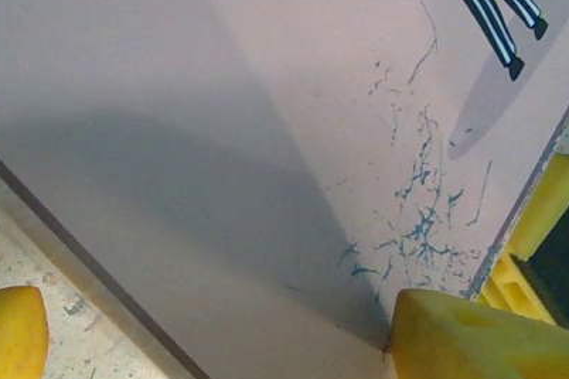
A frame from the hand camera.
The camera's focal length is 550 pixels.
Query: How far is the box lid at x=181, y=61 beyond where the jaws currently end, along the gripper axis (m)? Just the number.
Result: 0.011
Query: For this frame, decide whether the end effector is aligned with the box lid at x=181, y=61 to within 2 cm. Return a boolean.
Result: false
